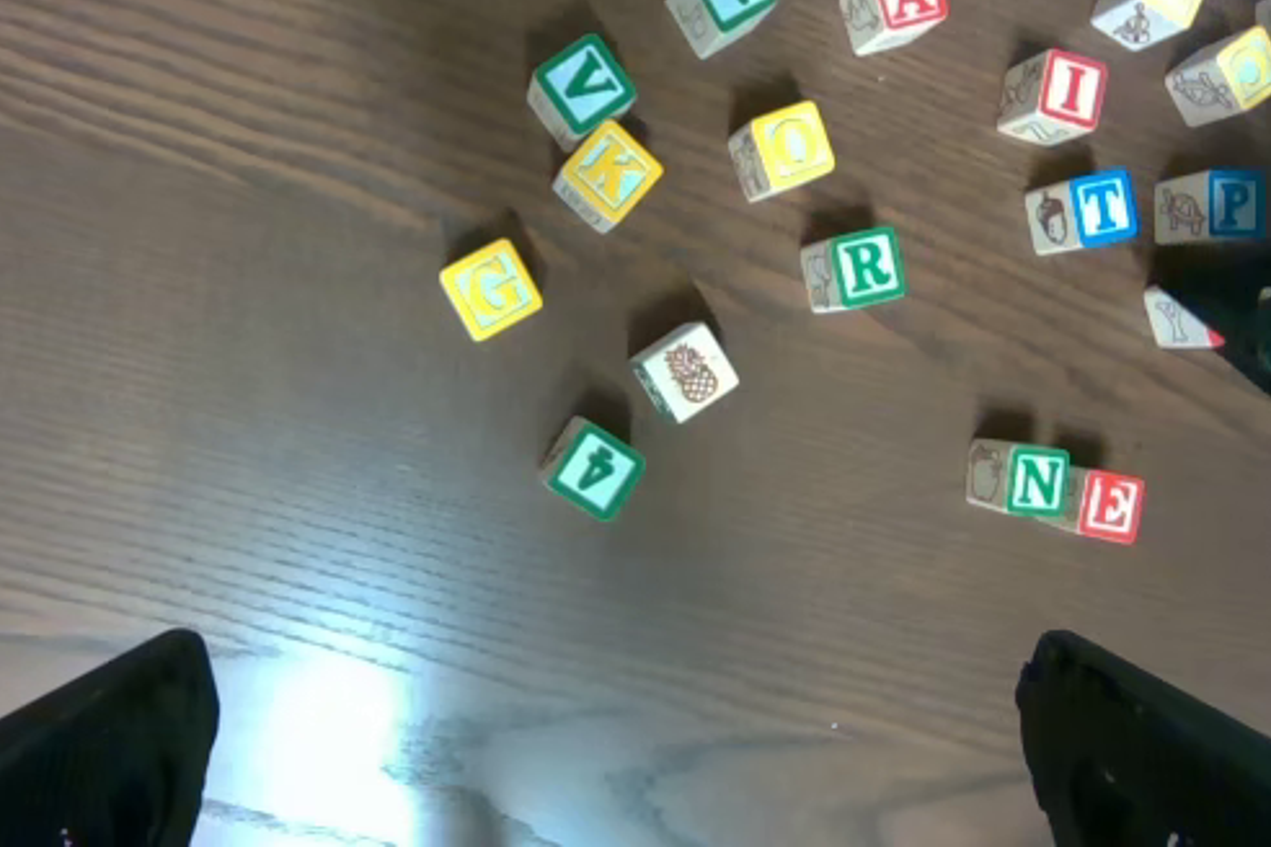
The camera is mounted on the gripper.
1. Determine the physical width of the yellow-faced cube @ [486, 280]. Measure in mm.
30 millimeters
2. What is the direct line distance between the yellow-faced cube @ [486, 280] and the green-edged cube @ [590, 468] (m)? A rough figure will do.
0.08 meters
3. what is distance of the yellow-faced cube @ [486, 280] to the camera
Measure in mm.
317 millimeters
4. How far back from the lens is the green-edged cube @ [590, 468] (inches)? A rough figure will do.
13 inches
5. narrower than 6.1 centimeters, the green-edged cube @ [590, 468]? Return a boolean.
True
